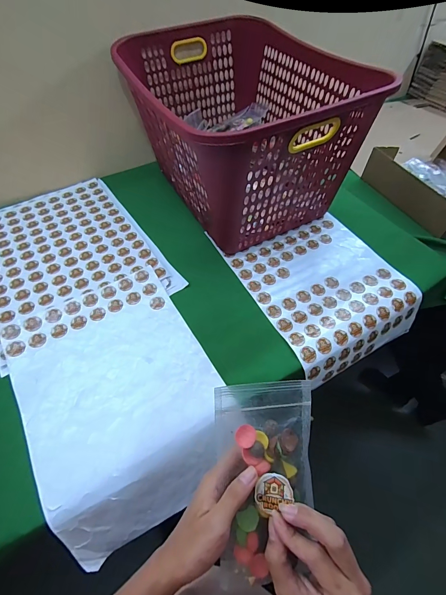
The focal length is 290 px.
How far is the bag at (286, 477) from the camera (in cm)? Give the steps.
Edge pixels: (261, 383), (264, 585)
Actual size ~ 18.1 cm
Size in pixels = sqrt((264 - 261)**2 + (585 - 383)**2) = 202 px
Depth = focal length * actual size / size in pixels = 290 * 18.1 / 202 = 26.0 cm
